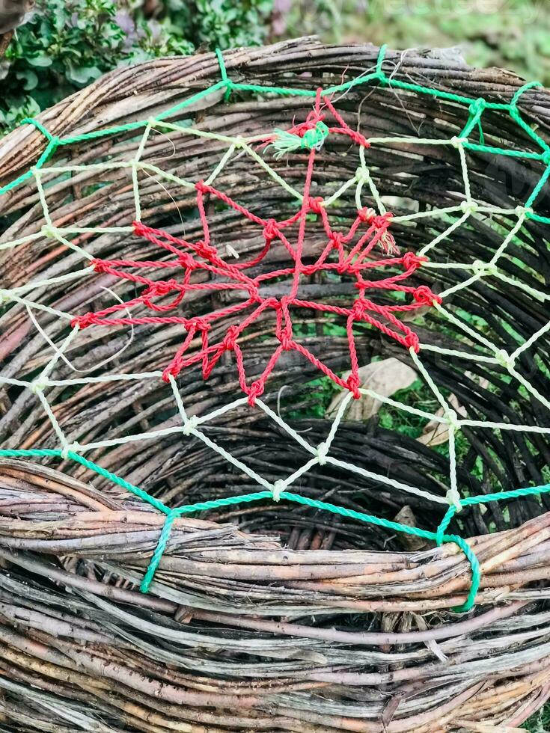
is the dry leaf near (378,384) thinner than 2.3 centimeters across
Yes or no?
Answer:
No
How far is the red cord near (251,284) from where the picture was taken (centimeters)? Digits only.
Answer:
105.1
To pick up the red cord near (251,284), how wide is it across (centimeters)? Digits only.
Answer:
31.4
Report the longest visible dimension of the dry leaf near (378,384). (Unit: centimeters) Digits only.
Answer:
10.8
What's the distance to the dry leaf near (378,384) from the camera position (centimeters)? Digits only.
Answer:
134.3
